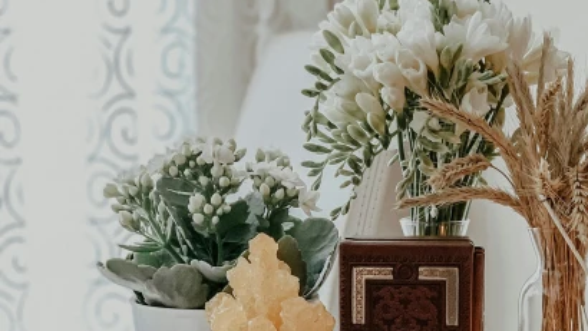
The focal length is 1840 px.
How much is the distance from the dried wheat bundle seen at x=571, y=178 to the white flower bouquet seen at x=410, y=72 (cm)? about 16 cm
What is the distance between the camera and the white flower bouquet seen at x=410, y=72 (cm)? about 133 cm
